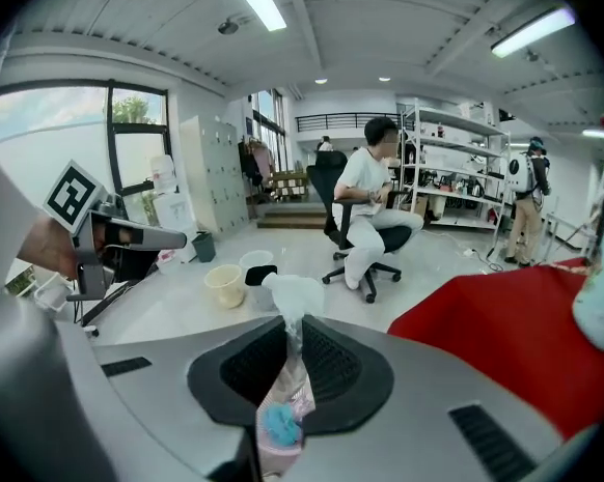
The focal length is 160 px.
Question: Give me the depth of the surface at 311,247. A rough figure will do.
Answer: 6ft

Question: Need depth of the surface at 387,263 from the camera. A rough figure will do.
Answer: 5ft

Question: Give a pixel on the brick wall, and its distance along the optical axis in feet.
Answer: The camera can't see the brick wall from here.

